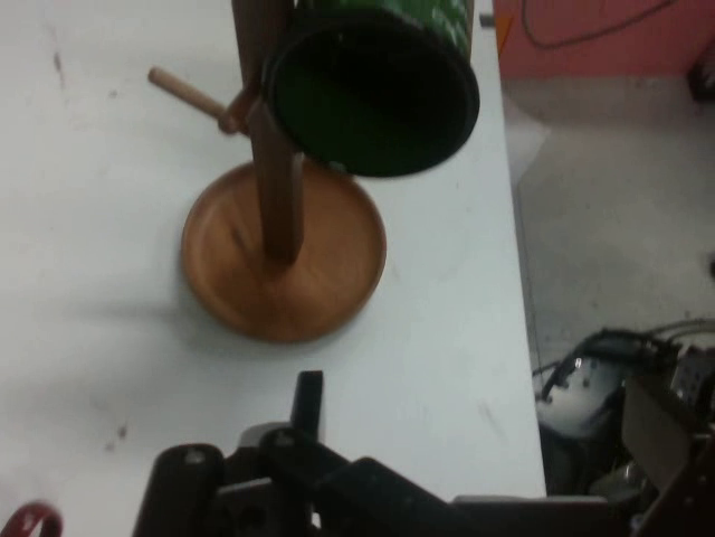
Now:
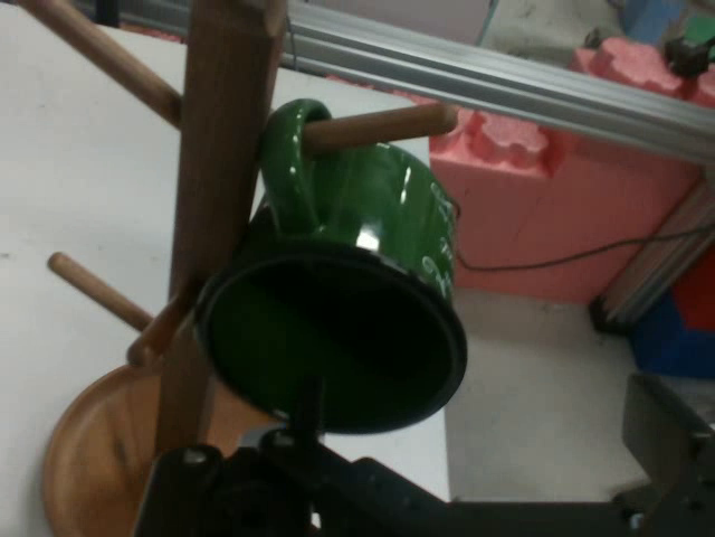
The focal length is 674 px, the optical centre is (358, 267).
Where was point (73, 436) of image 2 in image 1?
[199, 230]
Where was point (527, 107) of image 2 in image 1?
out of view
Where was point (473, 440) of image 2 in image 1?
[565, 224]
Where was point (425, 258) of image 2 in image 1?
[434, 10]
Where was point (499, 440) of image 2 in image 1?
[593, 221]
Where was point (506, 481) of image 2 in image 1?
[600, 258]
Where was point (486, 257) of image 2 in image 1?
[570, 39]
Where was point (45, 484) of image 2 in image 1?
[186, 267]
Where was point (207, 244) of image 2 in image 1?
[261, 34]
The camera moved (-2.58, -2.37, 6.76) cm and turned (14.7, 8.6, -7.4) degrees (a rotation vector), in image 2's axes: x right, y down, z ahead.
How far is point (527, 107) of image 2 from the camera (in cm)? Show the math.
Same point in image 1: out of view, so can't triangulate
Depth by eye ≈ 103.4 cm
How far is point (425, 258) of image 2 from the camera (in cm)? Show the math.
Same point in image 1: (434, 10)
Lens distortion: small
Corrected for the turn = (434, 10) rotated by (-14.7, -8.6, 7.4) degrees = (350, 200)
Parallax in x = 350 − 425 = -75 px
Pixels from centre = 350 − 358 = -8 px
Depth = (focal length × move right − pixels from centre × move ahead) / parallax = (674 × (-2.58) − (-8) × 6.76) / (-75) = (-1738.92 − (-54.08)) / (-75) = -1684.84 / (-75) = 22.5 cm
